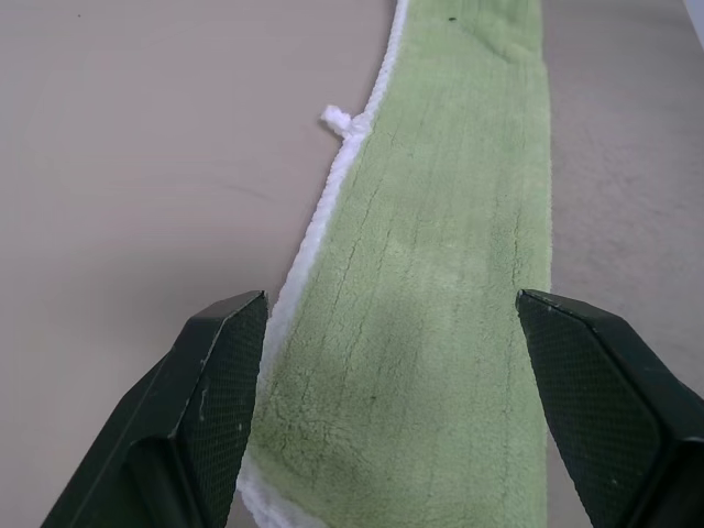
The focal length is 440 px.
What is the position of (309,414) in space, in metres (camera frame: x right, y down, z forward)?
(-0.014, 0.050, 0.147)

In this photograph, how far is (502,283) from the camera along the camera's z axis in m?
0.195

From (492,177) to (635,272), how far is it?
84 mm

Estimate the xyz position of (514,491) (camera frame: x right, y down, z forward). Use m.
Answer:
(0.054, 0.075, 0.143)

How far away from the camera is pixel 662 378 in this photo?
0.210 ft

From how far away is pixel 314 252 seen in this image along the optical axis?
193 mm

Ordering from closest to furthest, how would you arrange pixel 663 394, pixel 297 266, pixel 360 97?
pixel 663 394 < pixel 297 266 < pixel 360 97

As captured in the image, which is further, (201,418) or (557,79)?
(557,79)

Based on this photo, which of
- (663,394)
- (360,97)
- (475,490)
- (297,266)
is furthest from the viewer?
(360,97)

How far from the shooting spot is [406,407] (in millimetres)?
156

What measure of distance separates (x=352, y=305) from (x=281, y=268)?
0.036 meters

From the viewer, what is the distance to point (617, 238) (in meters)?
0.220

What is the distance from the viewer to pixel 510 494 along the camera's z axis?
14.3 centimetres

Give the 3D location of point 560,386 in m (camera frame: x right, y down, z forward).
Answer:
(0.041, 0.024, 0.085)

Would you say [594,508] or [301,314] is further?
[301,314]

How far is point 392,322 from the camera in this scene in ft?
0.579

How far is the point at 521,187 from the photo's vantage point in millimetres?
233

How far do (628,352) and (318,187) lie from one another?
0.174m

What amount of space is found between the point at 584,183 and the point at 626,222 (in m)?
0.031

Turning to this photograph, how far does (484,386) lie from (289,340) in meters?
0.076

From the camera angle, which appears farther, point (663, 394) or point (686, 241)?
point (686, 241)

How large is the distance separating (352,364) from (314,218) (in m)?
0.076

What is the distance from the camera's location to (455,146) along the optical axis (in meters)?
0.247
